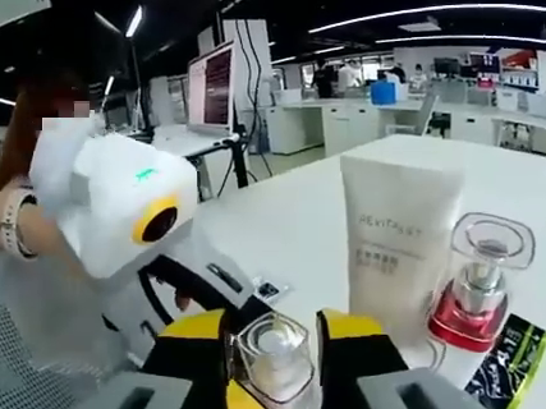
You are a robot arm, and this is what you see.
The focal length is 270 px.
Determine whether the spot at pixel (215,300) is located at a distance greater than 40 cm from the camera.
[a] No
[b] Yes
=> a
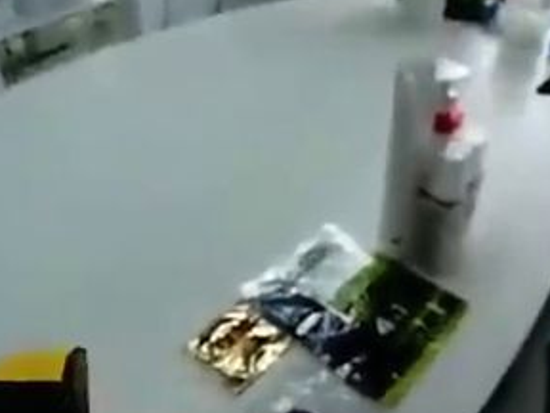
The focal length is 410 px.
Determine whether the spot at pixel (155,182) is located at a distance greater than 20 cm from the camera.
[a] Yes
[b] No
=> a
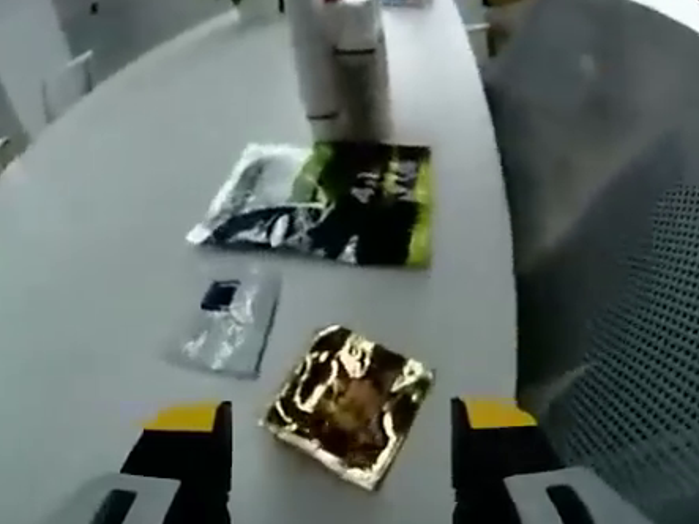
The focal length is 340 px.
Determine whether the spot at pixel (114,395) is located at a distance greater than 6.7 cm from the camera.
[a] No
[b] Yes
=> b
